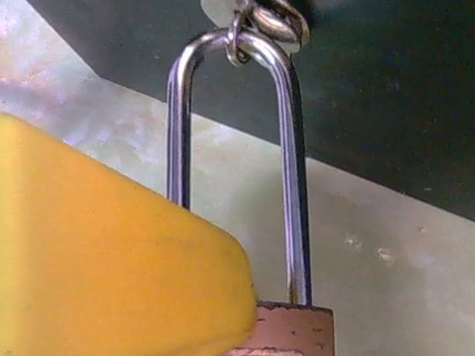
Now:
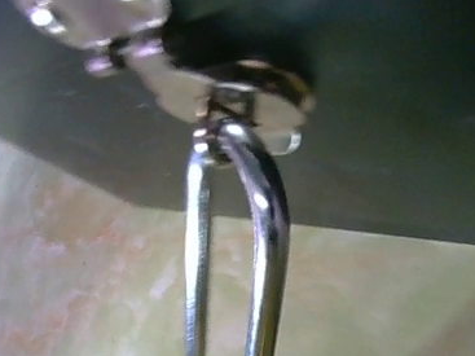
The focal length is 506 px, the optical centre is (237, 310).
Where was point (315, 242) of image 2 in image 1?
[199, 136]
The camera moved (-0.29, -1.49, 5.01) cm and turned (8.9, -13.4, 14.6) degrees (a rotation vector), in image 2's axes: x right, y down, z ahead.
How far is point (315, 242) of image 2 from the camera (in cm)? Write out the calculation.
In image 1: (199, 136)
Lens distortion: small
Without the rotation = (199, 136) rotated by (-8.9, 13.4, -14.6) degrees = (285, 219)
Parallax in x = 285 - 315 = -30 px
Pixels from centre = 285 - 237 = 48 px
Depth = (focal length * move right - pixels from centre * move ahead) / parallax = (506 * (-0.29) - 48 * 5.01) / (-30) = (-146.74 - 240.48) / (-30) = -387.22 / (-30) = 12.9 cm
